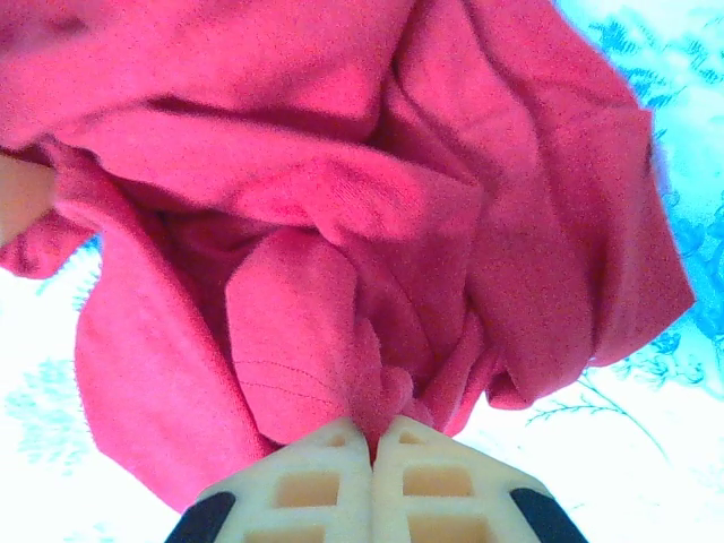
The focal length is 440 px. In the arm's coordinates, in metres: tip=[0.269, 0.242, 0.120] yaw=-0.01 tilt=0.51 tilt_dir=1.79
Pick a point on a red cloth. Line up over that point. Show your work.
Red cloth: at (370, 209)
Going straight down, the gripper lands at: (398, 363)
Gap right in the picture ≈ -0.003 m
Gap up in the picture ≈ 0.057 m
Picture right, in the arm's axes = (cos(yaw), sin(yaw)) = (cos(-0.01), sin(-0.01)) = (1.000, -0.010)
Picture up, in the arm's axes = (-sin(yaw), cos(yaw)) = (0.010, 1.000)
Move = gap right × picture right + gap up × picture up = -0.003 × (1.000, -0.010) + 0.057 × (0.010, 1.000) = (-0.002, 0.057) m
Target = tip + move = (0.269, 0.242) + (-0.002, 0.057) = (0.267, 0.299) m
Distance to move = √((-0.002)² + 0.057²) = 0.057 m
Already lined up (within 0.02 m)? 0.057 ≥ 0.02, so no
